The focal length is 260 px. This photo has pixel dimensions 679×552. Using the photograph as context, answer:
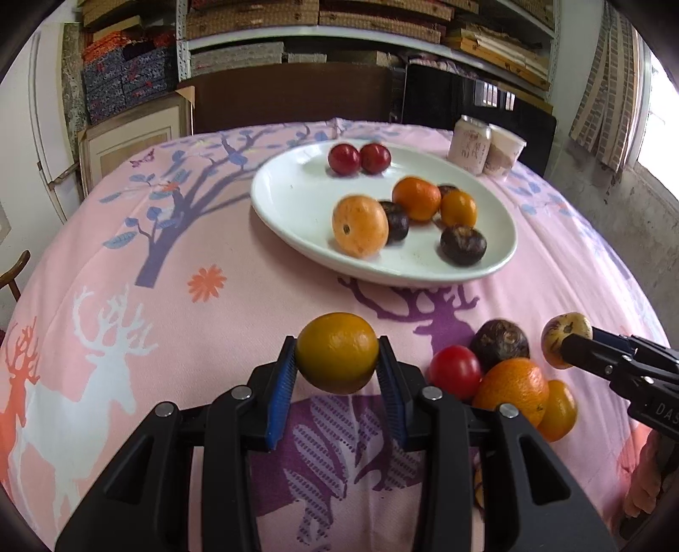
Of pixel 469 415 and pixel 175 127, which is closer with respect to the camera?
pixel 469 415

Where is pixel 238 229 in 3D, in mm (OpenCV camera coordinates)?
(-88, -45, 221)

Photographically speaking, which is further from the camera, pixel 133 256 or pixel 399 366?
pixel 133 256

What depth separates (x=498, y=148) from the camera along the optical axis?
331mm

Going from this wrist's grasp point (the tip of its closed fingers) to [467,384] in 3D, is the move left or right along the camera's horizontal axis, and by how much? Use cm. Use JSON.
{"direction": "right", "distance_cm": 7.0}

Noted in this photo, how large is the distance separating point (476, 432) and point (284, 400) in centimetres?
6.9

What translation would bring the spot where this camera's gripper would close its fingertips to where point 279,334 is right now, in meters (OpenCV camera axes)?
(-0.034, -0.001, 0.026)

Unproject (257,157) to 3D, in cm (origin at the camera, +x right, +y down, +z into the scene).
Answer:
(-11.2, -17.6, 33.4)

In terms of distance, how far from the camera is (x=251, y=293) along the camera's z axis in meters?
0.176

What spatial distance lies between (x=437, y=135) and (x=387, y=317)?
0.522m

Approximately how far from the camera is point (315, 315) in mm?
167

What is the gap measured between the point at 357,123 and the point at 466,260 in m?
0.441

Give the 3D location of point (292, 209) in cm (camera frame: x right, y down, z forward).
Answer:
(-4.0, -6.6, 23.7)

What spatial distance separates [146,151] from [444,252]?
1.921ft

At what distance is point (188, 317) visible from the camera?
0.158 m

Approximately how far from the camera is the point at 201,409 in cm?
7.6

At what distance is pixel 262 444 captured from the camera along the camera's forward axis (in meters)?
0.064

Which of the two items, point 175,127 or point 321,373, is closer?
point 321,373

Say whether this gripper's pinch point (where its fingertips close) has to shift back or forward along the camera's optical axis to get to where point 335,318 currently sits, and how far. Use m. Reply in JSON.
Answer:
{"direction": "back", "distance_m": 0.020}

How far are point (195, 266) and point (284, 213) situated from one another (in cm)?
9.0

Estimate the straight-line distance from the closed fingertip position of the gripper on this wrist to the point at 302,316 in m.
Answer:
0.043

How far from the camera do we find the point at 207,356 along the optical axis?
141 millimetres

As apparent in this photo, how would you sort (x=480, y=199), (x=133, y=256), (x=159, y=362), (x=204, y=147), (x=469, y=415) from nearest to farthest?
(x=469, y=415) → (x=159, y=362) → (x=133, y=256) → (x=480, y=199) → (x=204, y=147)

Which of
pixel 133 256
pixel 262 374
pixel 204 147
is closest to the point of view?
pixel 262 374

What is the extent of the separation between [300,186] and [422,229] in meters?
0.137

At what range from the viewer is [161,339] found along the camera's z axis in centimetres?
14.4

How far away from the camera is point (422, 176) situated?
307mm
